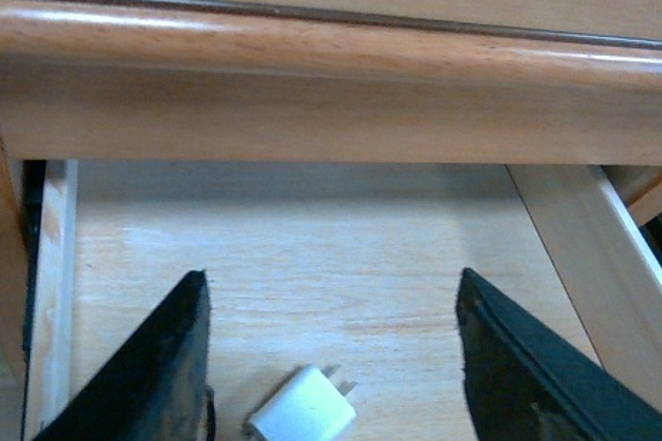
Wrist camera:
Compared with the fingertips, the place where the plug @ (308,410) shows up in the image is lower.
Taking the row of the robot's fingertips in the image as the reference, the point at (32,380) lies below it.
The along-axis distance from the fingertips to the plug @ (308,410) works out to 12.0 cm.
